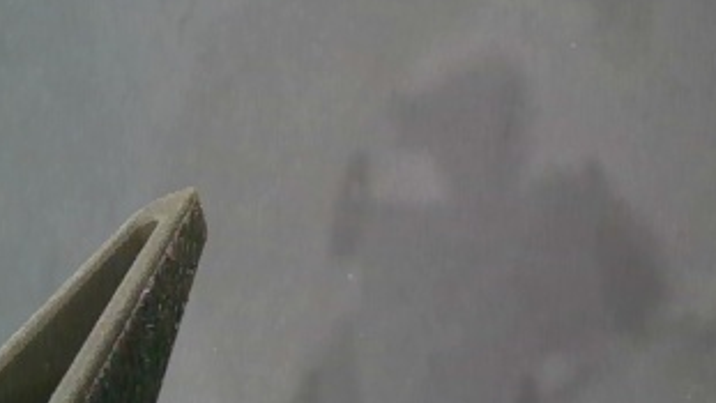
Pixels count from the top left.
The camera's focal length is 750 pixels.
Camera-to-spot at (447,162) range? Reply in plain English.
Answer:
The depth is 34.9 cm.
Please compute the straight-line distance between the spot at (136,330) and the spot at (120,362). Reply in plain English.
Answer:
Approximately 0.7 cm.
What distance is the spot at (443,97) from the camera at? Reply in plain English.
Answer:
That's 34.5 cm.
